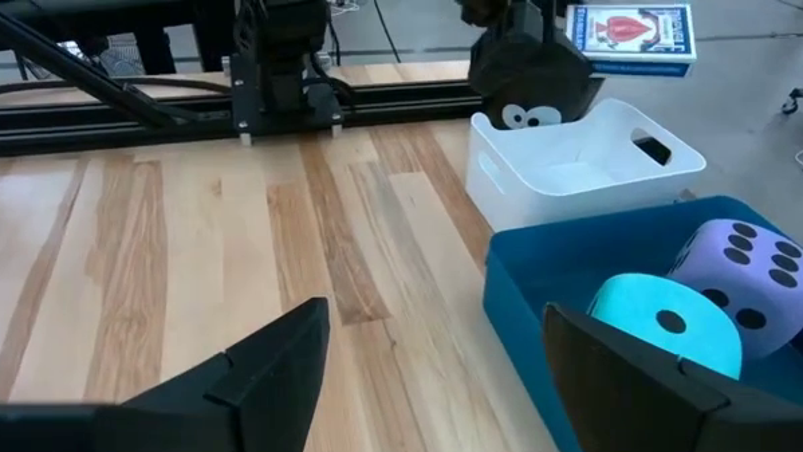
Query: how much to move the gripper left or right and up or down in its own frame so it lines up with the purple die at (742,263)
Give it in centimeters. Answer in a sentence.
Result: The gripper should go 23.1 cm to the right and 6.4 cm down.
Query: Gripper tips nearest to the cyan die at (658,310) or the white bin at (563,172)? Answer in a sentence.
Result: The answer is the cyan die.
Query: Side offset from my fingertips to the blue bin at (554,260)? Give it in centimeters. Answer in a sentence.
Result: I'd say 12.6 cm to the right.
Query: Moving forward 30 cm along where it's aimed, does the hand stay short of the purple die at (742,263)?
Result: No.
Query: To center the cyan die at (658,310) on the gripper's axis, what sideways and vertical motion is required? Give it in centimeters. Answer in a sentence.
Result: To center the cyan die at (658,310) on the tool axis, the gripper moves 15.1 cm to the right and 7.7 cm down.
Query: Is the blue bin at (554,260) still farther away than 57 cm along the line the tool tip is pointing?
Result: No.
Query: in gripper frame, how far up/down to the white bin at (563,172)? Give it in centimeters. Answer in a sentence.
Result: For the arm to point straight at the white bin at (563,172), its up/down shift in the gripper frame is 4.5 cm down.
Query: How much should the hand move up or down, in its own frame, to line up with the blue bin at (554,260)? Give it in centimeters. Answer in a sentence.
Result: The gripper's vertical error to the blue bin at (554,260), expressed in its own frame, is 9.1 cm down.
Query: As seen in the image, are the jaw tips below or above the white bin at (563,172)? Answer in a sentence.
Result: The jaw tips appear below the white bin at (563,172) in the image.
